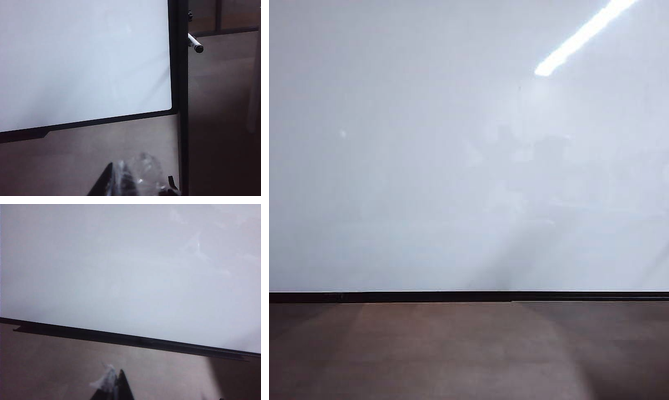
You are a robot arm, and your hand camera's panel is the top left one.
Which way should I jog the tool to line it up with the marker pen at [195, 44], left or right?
right
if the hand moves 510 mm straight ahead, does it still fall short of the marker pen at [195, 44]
no
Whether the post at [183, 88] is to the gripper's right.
yes
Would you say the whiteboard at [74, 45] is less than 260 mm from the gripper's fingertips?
no
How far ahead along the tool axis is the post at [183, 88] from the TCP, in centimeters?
36.1 cm
